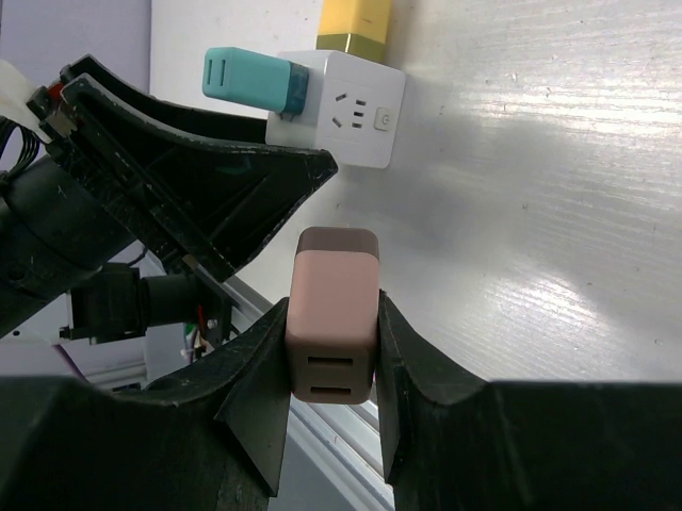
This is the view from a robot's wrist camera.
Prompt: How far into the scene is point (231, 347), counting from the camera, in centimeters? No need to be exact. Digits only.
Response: 10

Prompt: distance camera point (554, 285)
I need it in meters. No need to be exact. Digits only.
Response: 0.19

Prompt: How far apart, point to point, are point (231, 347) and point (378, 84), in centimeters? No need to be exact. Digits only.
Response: 19

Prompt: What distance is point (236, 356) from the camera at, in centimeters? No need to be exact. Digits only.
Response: 9

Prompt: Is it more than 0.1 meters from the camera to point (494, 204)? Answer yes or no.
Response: yes

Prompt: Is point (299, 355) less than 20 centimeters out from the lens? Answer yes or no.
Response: yes

